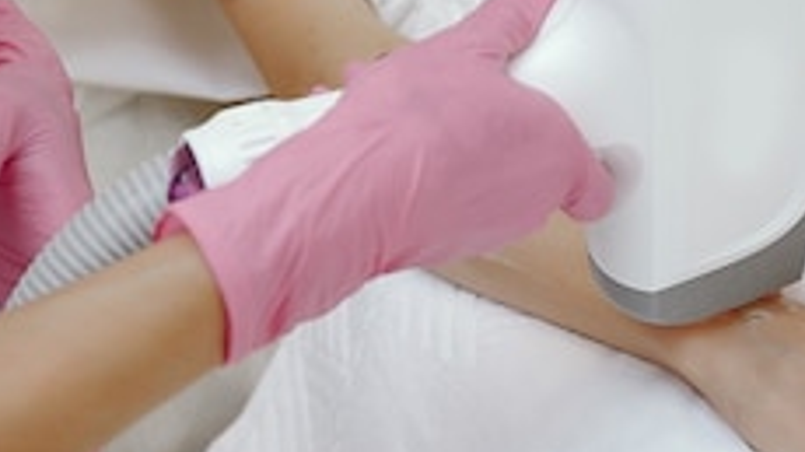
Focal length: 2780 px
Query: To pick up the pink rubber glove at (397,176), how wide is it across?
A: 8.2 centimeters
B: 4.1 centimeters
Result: A
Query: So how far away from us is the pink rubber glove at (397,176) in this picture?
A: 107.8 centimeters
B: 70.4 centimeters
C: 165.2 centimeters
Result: A
